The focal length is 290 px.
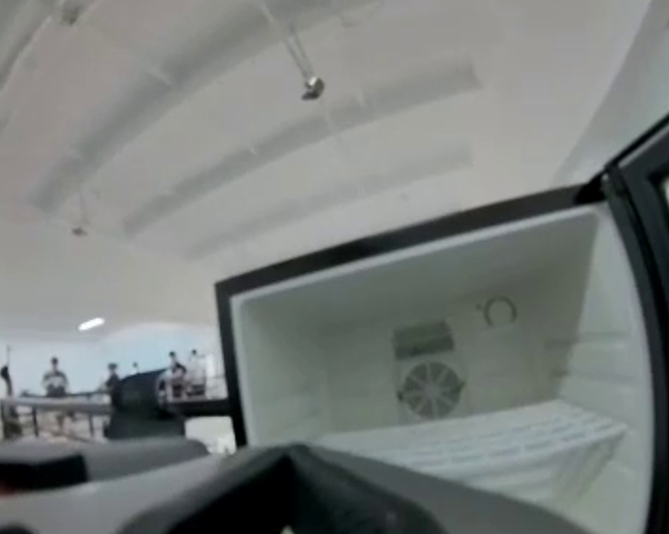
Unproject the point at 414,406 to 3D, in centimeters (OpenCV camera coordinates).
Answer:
(12.2, 20.0, 38.9)

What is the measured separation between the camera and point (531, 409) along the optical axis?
1.027 feet

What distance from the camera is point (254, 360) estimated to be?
0.904 ft

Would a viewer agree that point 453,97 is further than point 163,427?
Yes

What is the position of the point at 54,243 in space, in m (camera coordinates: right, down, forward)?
(-3.996, -0.500, 2.987)

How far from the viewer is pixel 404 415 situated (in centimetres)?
39.0

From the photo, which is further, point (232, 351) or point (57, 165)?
point (57, 165)

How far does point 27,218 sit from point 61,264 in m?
0.833

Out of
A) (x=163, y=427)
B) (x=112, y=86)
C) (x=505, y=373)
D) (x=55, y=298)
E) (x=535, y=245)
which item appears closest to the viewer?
(x=535, y=245)

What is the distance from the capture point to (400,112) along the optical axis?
10.418 ft

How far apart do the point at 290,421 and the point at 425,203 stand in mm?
4220

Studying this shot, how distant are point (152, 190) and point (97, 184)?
712mm

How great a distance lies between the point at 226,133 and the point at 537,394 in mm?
3401

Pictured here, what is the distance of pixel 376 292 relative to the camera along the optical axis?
1.060 feet

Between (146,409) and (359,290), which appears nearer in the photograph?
(359,290)

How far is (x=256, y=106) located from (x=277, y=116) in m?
0.256

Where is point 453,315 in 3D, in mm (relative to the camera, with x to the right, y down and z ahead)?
(177, 68, 413)

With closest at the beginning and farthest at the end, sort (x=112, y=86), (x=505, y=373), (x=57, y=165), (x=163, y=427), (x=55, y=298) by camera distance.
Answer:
(x=505, y=373)
(x=163, y=427)
(x=112, y=86)
(x=57, y=165)
(x=55, y=298)

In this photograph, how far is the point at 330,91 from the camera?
9.238 ft

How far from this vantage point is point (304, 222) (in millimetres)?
4397

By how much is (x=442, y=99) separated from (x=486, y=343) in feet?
11.593

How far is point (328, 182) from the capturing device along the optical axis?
391.4 cm

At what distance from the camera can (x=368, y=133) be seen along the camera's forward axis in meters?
3.344
